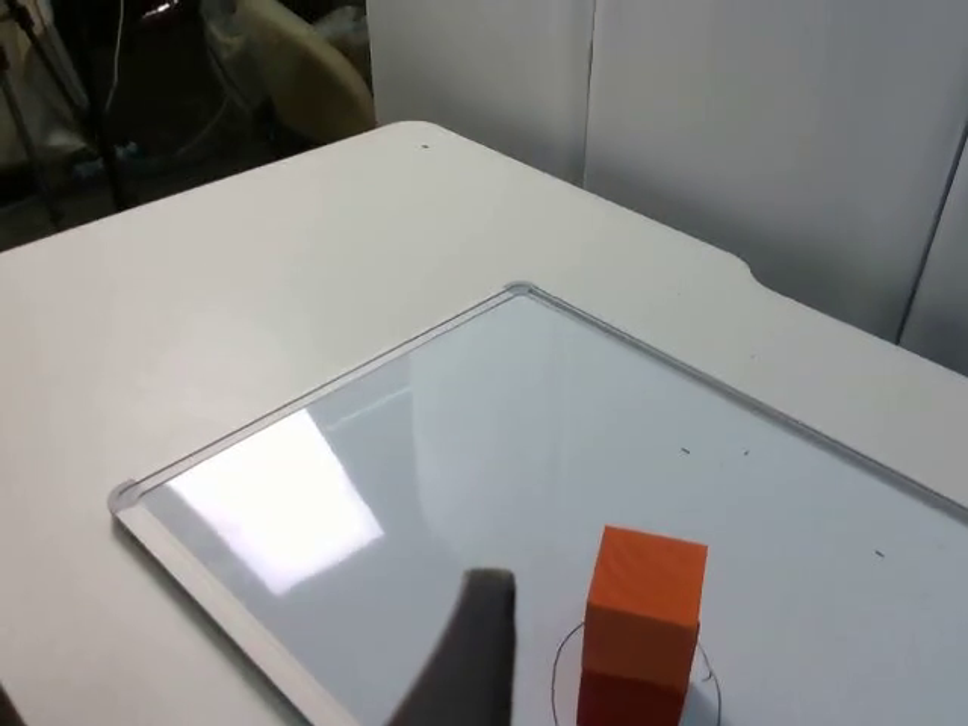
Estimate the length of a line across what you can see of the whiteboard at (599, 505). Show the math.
Physical span ~ 54.6 cm
Endpoints: (112, 505), (952, 505)
Span in pixels = 952 - 112 = 840 px
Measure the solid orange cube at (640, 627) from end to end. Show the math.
Physical span ~ 6.7 cm
Endpoints: (630, 679), (659, 536)
Span in pixels = sqrt((659 - 630)**2 + (679 - 536)**2) = 146 px
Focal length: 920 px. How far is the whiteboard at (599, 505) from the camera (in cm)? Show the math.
Distance from the camera = focal length * physical span / span in pixels = 920 * 54.6 / 840 = 59.8 cm
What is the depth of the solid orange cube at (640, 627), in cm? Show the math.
Distance from the camera = focal length * physical span / span in pixels = 920 * 6.7 / 146 = 42.2 cm
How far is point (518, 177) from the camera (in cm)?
101.2
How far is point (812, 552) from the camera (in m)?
0.575
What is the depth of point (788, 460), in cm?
64.4
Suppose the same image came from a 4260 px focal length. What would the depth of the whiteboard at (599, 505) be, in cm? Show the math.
Distance from the camera = focal length * physical span / span in pixels = 4260 * 54.6 / 840 = 276.9 cm
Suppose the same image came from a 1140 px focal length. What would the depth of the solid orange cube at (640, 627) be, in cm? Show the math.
Distance from the camera = focal length * physical span / span in pixels = 1140 * 6.7 / 146 = 52.3 cm
